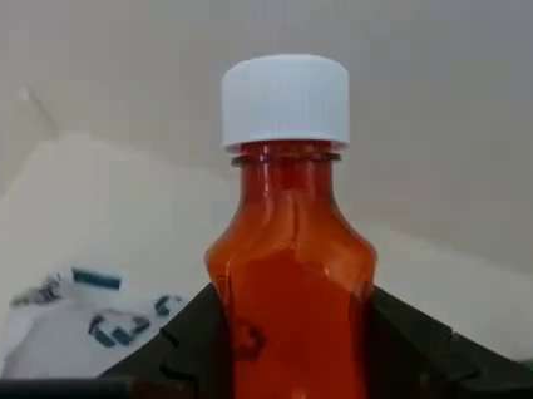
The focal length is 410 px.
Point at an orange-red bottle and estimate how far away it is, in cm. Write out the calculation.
Location: (290, 259)
Opposite edges: (207, 253), (374, 253)
Size in pixels = 374 − 207 = 167 px
Physical size ≈ 3.6 cm
Distance from the camera = focal length × physical size ÷ size in pixels = 410 × 3.6 ÷ 167 = 8.8 cm
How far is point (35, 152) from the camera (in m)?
0.24
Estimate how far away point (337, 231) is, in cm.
8.5
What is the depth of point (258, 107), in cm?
8.3
